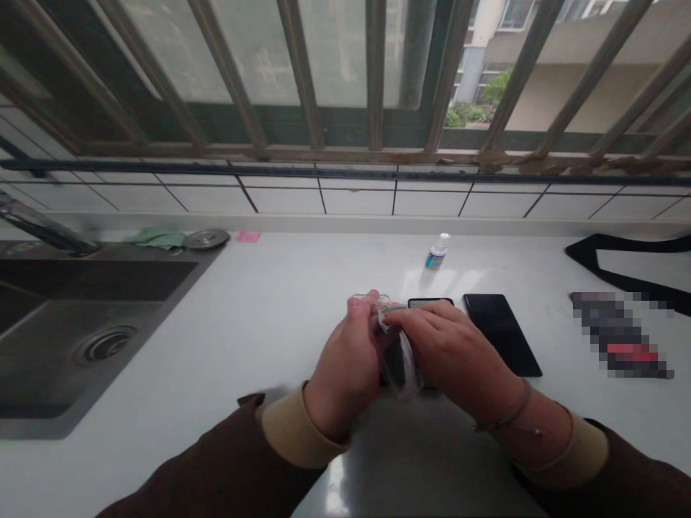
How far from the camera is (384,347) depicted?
0.290 m

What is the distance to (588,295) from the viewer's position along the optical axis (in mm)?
338

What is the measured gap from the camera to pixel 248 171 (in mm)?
461

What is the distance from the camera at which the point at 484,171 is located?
39.0 cm

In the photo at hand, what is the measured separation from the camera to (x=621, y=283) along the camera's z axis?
353mm

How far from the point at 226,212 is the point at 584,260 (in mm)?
796

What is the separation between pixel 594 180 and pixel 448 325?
1.616ft

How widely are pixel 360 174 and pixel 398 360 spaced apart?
1.357 feet

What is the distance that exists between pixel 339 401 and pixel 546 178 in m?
0.560

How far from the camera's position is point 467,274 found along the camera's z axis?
1.408 ft

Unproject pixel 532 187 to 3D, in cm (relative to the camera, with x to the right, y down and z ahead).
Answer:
(37.2, -18.9, 40.7)

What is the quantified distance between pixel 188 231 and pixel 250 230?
0.135m

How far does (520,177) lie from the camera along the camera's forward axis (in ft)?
1.278

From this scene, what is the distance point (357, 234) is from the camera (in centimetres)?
50.4

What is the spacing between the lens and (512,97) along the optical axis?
31.0 cm

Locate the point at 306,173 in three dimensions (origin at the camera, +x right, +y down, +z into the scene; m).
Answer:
(-0.068, -0.211, 0.444)

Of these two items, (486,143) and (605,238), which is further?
(605,238)

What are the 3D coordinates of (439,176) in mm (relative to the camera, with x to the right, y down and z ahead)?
(178, -206, 411)

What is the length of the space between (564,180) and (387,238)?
367mm

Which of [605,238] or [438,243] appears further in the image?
[605,238]
